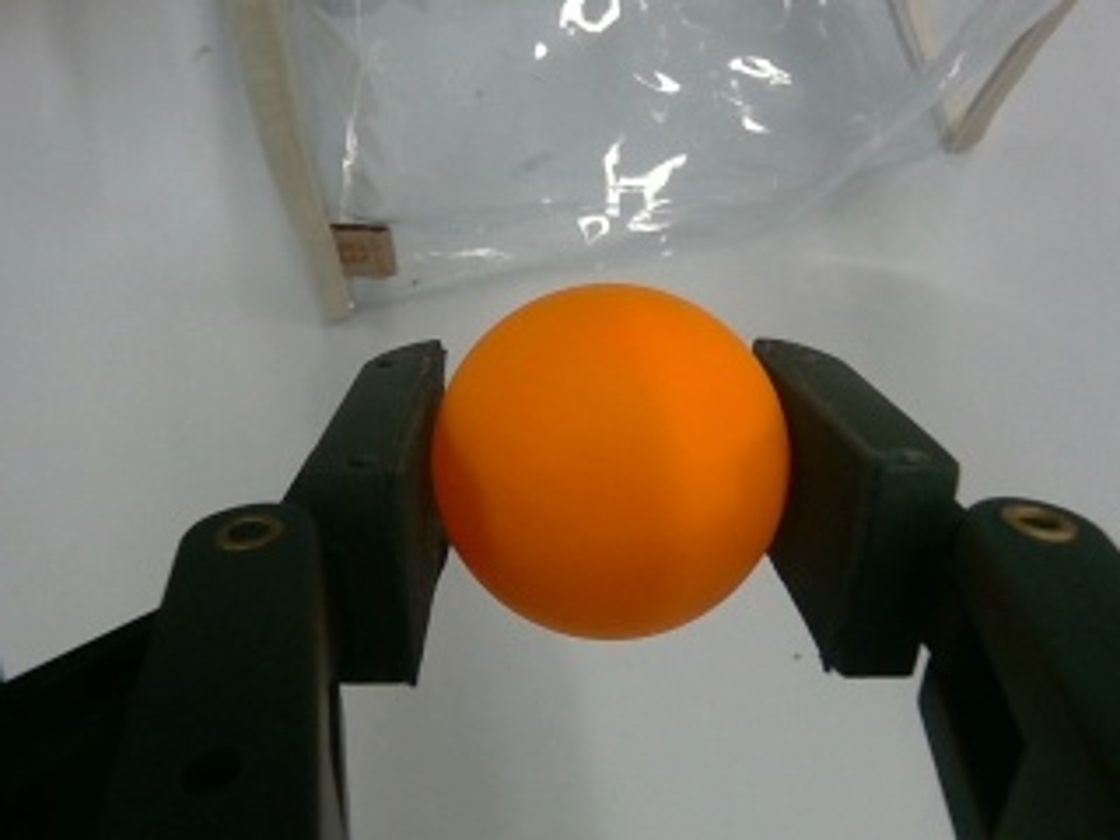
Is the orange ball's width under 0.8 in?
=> No
